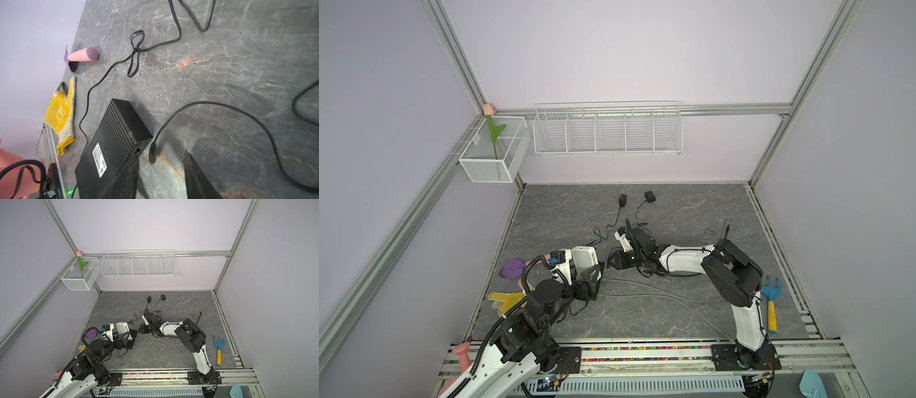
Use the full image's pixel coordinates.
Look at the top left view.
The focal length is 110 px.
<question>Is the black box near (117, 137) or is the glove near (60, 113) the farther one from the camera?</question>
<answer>The glove.</answer>
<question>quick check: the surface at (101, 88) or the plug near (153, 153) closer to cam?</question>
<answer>The plug near (153, 153).</answer>
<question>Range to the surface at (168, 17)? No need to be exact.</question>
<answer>6 inches.</answer>
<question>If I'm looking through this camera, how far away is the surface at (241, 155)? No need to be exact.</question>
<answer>3 inches.</answer>
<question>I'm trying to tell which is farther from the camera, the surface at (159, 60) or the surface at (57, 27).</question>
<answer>The surface at (57, 27).</answer>
